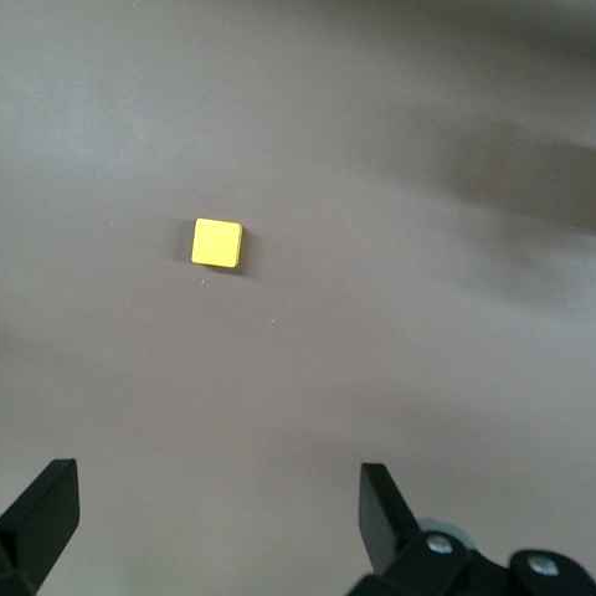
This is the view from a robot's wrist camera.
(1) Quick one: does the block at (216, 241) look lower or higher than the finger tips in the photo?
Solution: The block at (216, 241) is higher in the photo.
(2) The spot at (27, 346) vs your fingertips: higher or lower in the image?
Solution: In the image, the spot at (27, 346) appears higher than the fingertips.
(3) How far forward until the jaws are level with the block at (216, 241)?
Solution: The block at (216, 241) is 384 millimetres ahead.
